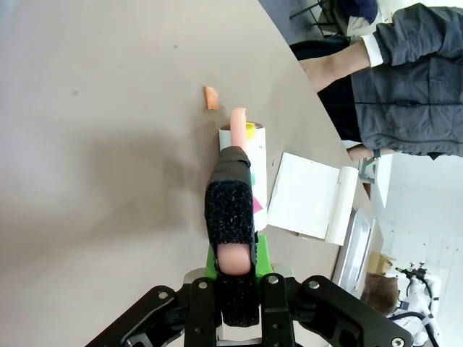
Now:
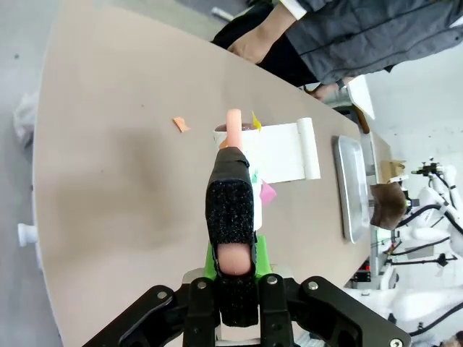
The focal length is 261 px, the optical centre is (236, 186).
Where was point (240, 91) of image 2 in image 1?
[290, 104]
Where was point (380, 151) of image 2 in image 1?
[375, 241]
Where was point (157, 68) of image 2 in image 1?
[212, 18]
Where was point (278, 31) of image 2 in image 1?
[346, 69]
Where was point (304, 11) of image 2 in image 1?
[381, 61]
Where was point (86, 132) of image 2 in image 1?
[80, 31]
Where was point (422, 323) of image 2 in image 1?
out of view
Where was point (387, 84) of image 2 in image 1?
[403, 180]
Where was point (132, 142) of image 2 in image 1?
[134, 78]
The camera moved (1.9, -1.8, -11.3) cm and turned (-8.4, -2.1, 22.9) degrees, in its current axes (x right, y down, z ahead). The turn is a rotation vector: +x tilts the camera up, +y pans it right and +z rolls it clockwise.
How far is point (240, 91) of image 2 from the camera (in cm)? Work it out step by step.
In image 1: (290, 104)
Lens distortion: too large to triangulate
Depth: about 43.6 cm
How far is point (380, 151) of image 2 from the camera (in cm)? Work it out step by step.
In image 1: (375, 241)
Lens distortion: too large to triangulate
Depth: about 236.3 cm
